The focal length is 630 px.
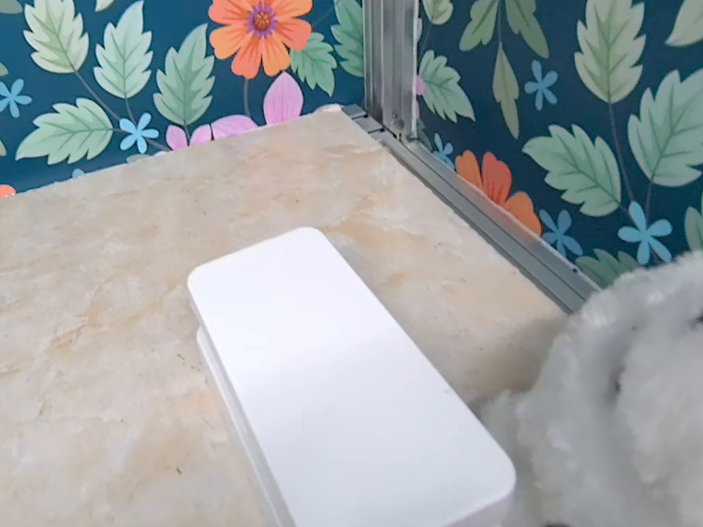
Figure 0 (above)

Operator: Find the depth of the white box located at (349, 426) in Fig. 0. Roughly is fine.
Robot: 221 mm.
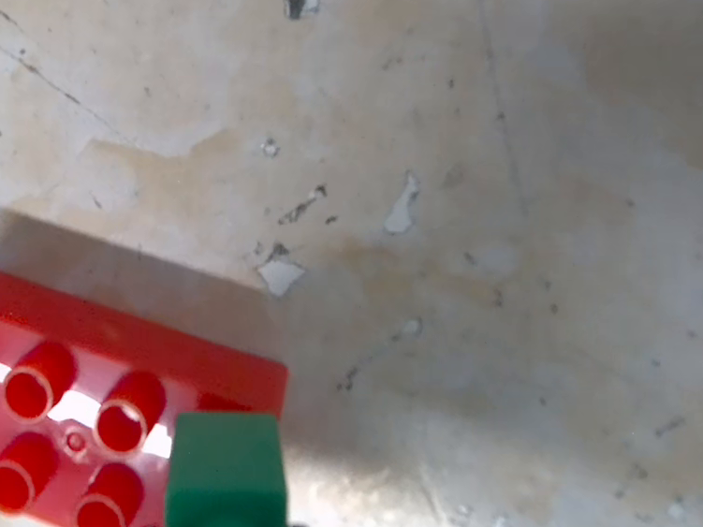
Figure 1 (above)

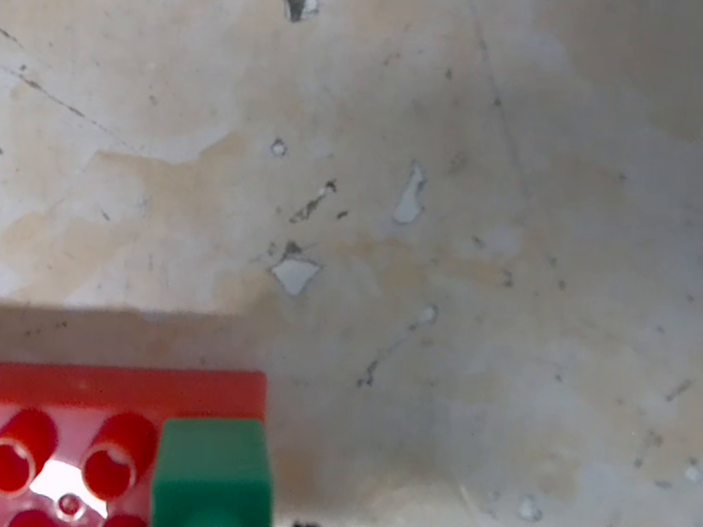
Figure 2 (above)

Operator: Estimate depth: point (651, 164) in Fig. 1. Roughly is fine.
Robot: 115 mm.
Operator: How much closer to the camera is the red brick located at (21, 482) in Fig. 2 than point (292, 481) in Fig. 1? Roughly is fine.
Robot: 32 mm.
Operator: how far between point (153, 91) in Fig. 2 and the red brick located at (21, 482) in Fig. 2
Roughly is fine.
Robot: 65 mm.
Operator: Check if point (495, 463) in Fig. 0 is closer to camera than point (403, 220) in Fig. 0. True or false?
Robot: True.
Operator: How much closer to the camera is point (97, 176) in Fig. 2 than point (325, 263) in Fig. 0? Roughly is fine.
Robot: 178 mm.
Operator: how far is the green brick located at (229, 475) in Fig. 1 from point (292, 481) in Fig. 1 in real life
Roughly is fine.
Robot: 47 mm.
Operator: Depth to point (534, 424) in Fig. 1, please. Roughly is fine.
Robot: 123 mm.
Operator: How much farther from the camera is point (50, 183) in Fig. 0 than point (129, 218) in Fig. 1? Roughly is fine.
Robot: 362 mm.
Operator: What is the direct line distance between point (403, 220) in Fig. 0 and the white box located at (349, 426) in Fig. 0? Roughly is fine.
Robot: 214 mm.
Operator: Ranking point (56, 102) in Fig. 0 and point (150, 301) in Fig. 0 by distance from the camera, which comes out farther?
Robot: Point (56, 102) in Fig. 0.
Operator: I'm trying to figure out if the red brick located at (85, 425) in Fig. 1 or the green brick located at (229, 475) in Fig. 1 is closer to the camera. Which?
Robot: The green brick.
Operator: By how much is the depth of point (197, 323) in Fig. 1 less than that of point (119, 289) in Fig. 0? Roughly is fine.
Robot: 236 mm.
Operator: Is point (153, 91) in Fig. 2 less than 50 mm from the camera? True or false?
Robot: False.
